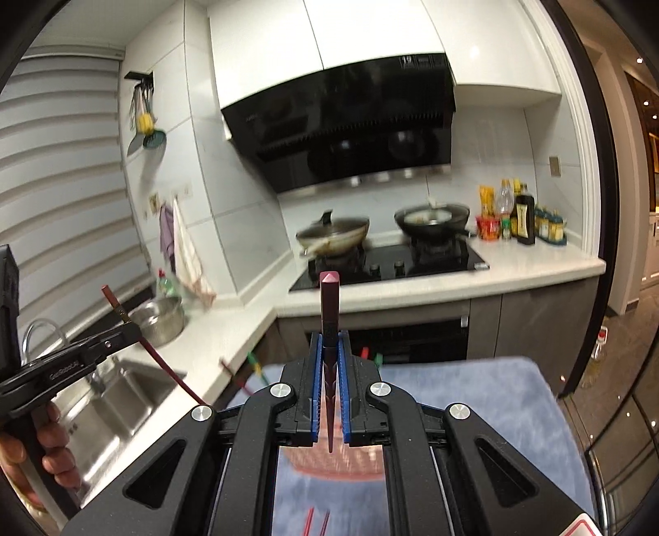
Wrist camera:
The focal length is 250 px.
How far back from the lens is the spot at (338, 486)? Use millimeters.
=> 302 millimeters
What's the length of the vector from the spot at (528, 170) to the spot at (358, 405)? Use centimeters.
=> 150.8 centimeters
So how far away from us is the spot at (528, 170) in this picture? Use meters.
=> 0.974 meters
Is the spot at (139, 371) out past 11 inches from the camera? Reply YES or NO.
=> YES
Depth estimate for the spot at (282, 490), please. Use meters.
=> 0.304 meters
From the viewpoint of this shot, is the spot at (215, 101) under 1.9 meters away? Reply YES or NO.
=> YES
